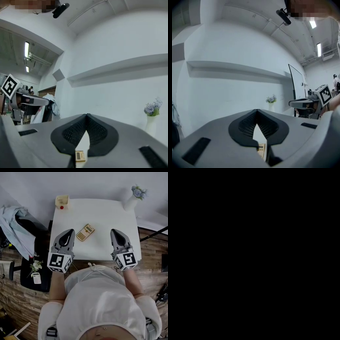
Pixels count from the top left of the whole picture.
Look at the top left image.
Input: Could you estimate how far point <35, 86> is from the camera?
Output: 169.3in
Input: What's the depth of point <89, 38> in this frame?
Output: 39.2in
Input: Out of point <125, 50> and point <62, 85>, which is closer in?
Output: point <125, 50>
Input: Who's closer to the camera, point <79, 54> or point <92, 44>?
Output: point <92, 44>
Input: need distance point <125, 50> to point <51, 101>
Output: 41.5in
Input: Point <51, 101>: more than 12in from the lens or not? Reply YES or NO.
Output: YES
